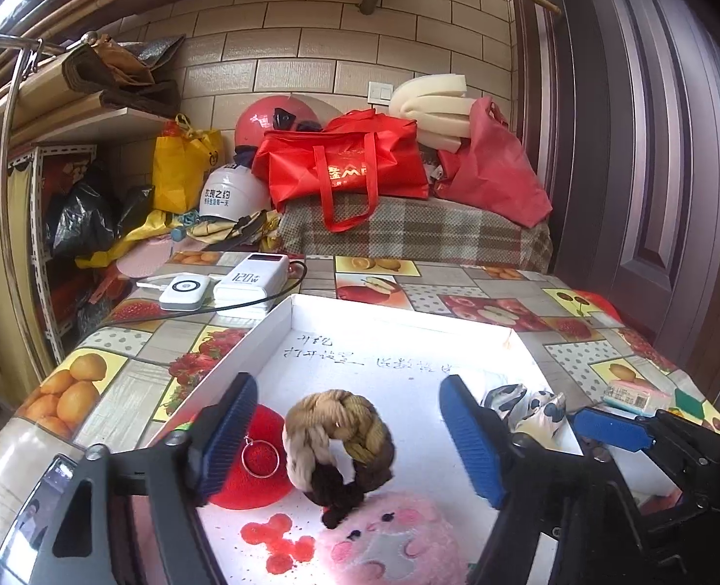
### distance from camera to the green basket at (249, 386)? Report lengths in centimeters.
not in the image

### Point to the white tray.
(272, 327)

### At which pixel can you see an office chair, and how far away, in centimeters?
no office chair in view

